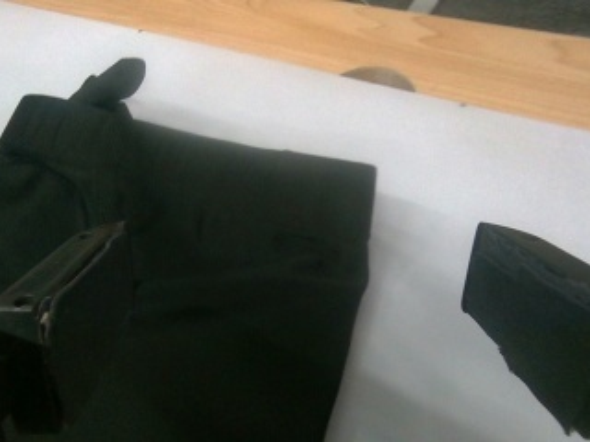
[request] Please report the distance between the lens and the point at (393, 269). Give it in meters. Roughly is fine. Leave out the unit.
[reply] 0.16
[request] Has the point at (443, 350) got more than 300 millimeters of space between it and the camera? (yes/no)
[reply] no
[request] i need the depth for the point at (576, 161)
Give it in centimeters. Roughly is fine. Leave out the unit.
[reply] 18
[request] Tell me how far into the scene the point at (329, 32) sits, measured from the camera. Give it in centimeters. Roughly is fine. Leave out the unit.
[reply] 27
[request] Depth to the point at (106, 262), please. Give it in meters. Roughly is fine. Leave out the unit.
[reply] 0.07
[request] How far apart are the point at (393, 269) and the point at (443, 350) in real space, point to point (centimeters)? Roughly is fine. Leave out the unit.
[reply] 3
